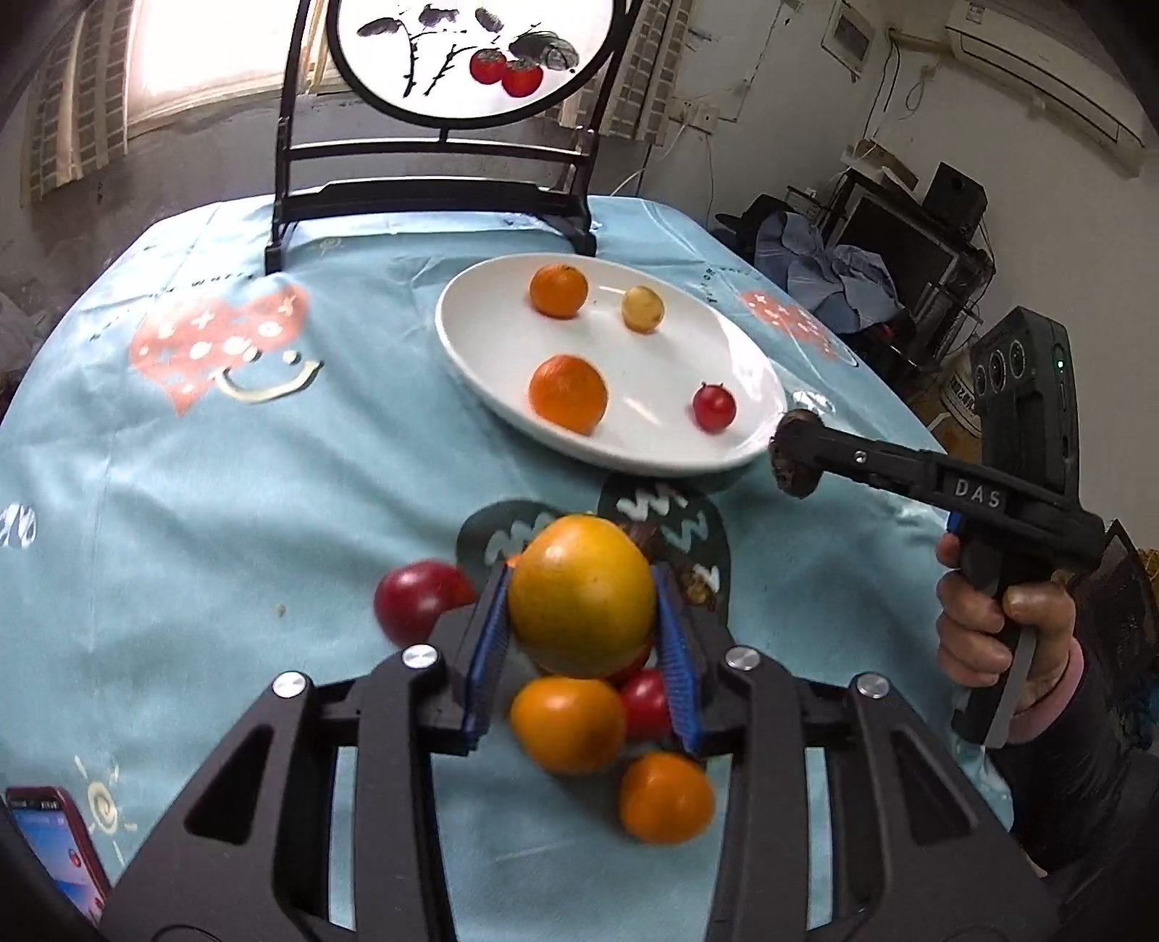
> What does the yellow-orange fruit measure across?
1.4 in
> Is it the yellow-orange fruit or the white plate that's farther from the camera?
the white plate
